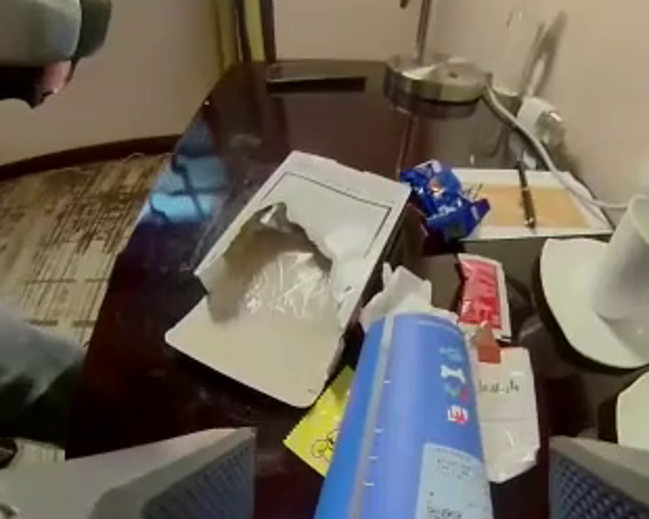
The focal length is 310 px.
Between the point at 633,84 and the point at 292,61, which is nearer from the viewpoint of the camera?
the point at 633,84

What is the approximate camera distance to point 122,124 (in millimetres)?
1552

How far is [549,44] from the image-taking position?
403 mm

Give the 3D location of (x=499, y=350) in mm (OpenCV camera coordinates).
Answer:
(125, 67, 199)

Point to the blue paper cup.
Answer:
(396, 425)

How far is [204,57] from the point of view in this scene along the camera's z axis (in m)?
1.302

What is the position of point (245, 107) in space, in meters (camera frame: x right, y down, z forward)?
(-0.124, -0.227, 0.465)

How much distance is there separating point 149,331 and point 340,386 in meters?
0.159

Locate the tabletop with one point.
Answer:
(160, 220)

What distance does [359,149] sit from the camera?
15.05 inches

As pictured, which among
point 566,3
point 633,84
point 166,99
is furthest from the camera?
point 166,99

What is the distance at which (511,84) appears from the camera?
1.592ft

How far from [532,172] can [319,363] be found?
1.164 ft

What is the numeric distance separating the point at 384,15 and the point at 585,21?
0.829 m

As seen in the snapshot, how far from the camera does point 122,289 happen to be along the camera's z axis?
0.275 meters

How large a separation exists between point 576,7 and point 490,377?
567mm

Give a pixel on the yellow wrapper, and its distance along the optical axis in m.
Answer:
[321,421], 0.194 m

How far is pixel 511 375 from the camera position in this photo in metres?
0.187

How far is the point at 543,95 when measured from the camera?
44.0cm

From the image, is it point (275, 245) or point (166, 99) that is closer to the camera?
point (275, 245)
